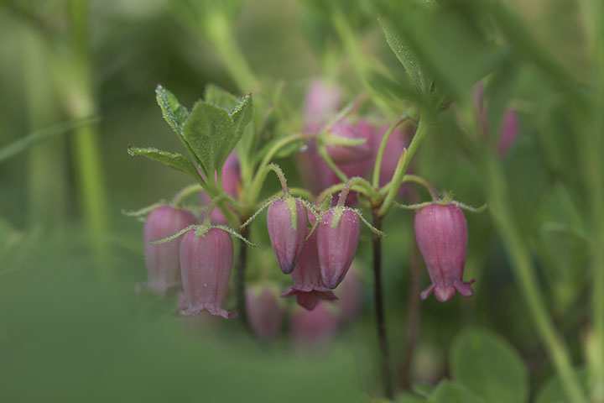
Lengthwise, the drooping flower bell at (443,249) comes in at around 14 millimeters.
The hairy stem at (380,308) is at a depth of 147 millimeters.
The estimated width of the drooping flower bell at (443,249) is 7 millimeters.
The actual distance between the drooping flower bell at (443,249) and the hairy stem at (380,308) is close to 13 millimeters.
